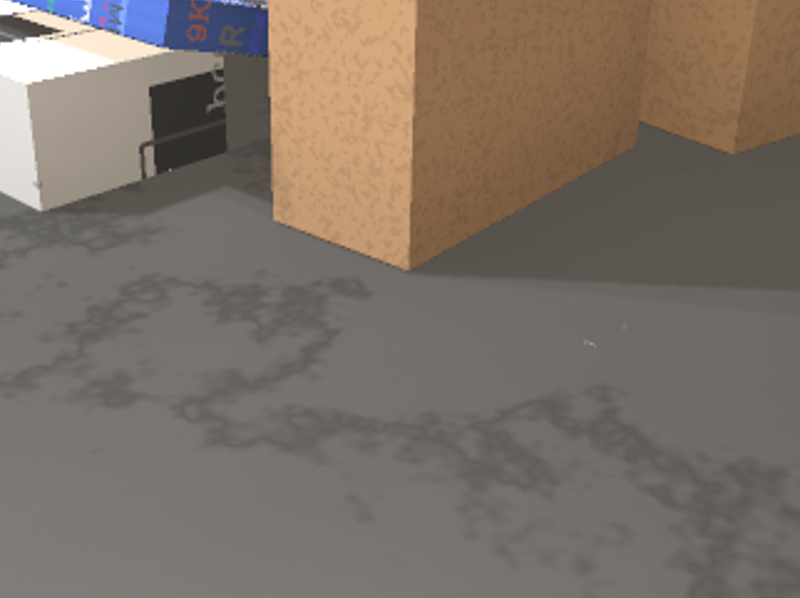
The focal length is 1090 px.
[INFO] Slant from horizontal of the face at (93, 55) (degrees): 1
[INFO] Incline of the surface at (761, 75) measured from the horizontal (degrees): 90
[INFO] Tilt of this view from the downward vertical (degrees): 62
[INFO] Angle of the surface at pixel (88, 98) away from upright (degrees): 0
